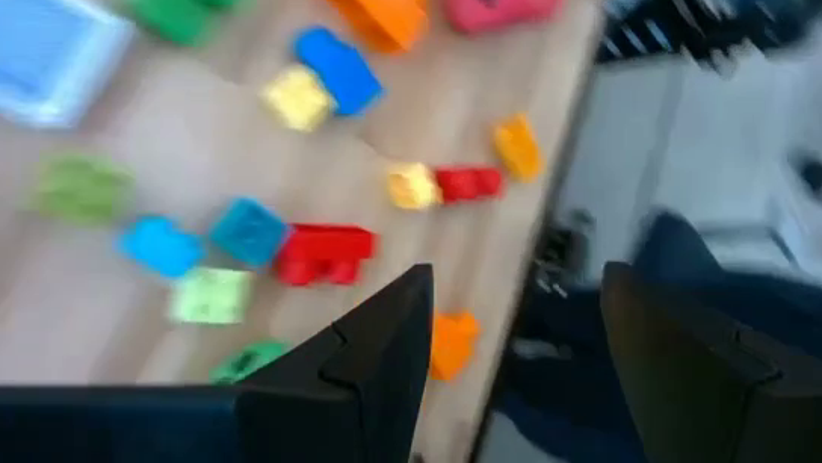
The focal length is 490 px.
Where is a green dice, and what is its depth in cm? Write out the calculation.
Pixel: (83, 194)
Edges: (76, 221), (93, 158)
Size in pixels = sqrt((93 - 76)^2 + (221 - 158)^2) = 65 px
Actual size: about 3.2 cm
Distance = focal length * actual size / size in pixels = 490 * 3.2 / 65 = 24.1 cm
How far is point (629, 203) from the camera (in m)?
2.303
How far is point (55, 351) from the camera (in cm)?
25.1
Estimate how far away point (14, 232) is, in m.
0.239
